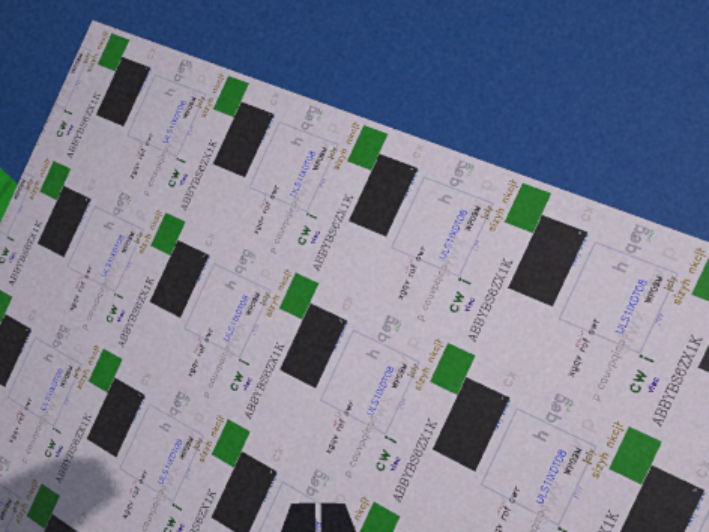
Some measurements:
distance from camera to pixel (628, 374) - 15 cm
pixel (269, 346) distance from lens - 17 cm
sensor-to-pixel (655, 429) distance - 15 cm
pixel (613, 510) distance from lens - 15 cm
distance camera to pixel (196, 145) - 19 cm
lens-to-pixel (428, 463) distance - 16 cm
